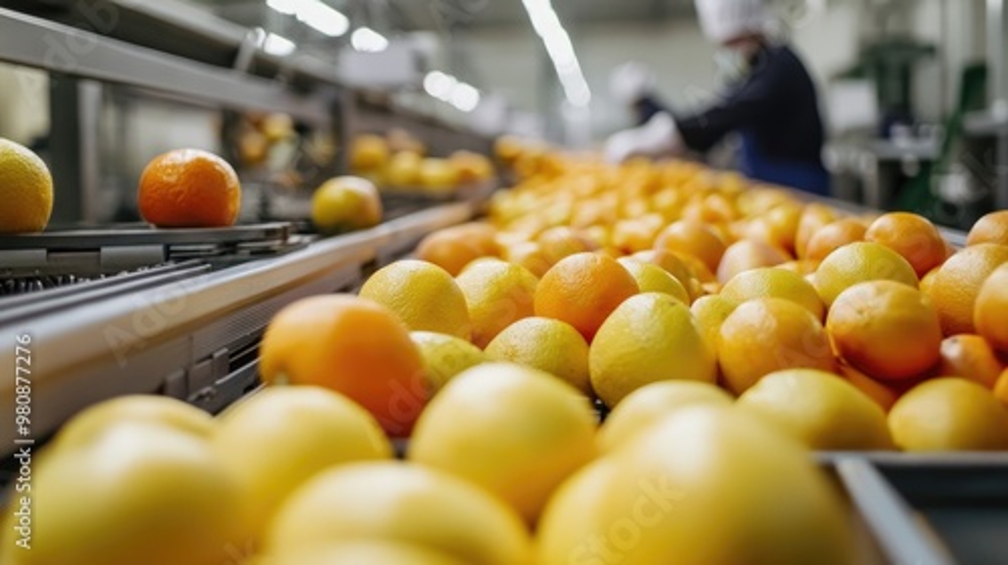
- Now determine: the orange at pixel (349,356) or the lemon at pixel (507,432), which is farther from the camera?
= orange
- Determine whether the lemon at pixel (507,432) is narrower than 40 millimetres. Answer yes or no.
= no
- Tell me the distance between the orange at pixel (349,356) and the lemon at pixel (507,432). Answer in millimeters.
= 116
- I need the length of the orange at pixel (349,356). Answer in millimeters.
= 80
